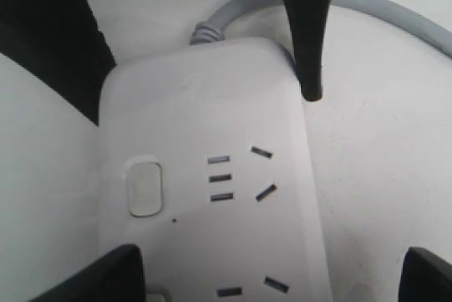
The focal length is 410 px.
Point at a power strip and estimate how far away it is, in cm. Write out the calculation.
Location: (206, 176)
Endpoints: (100, 233), (318, 218)
Size in pixels = sqrt((318 - 100)**2 + (233 - 218)**2) = 219 px
Actual size ~ 6.5 cm
Distance from the camera = focal length * actual size / size in pixels = 410 * 6.5 / 219 = 12.2 cm
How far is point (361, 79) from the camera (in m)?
0.154
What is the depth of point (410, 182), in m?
0.144
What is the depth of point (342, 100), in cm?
15.3
